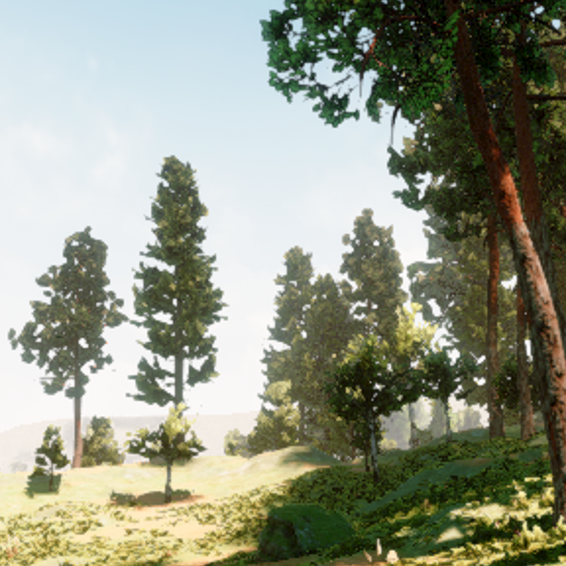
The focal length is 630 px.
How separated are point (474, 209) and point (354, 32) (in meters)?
17.4

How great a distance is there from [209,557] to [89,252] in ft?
144

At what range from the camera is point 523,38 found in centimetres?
2635

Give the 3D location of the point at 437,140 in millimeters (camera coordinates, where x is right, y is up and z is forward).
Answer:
(9439, 8529, 36733)

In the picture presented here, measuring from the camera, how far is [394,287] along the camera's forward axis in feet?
226

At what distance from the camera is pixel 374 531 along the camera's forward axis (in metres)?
14.7

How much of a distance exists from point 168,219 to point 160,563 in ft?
109

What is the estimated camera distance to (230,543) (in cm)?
2547

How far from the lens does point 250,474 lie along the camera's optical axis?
42.7m

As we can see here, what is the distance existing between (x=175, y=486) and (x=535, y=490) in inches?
1301

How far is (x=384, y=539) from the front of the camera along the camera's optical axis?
13.8m

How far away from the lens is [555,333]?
11215 mm

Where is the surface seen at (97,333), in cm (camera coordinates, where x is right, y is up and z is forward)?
(-1539, -448, 5970)

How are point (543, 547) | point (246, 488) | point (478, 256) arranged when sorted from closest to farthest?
point (543, 547)
point (246, 488)
point (478, 256)

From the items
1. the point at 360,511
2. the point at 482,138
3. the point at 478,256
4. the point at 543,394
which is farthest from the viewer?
the point at 478,256

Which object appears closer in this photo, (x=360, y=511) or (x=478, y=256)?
(x=360, y=511)

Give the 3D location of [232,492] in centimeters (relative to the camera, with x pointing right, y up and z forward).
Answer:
(-253, -1230, 3804)

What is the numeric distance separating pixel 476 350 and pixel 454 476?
46.1m

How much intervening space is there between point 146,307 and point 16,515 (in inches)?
796

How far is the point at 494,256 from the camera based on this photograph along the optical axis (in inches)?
1566

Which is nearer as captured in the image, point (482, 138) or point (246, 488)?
point (482, 138)

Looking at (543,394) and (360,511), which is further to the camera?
(360,511)

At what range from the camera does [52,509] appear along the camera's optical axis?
34747 mm
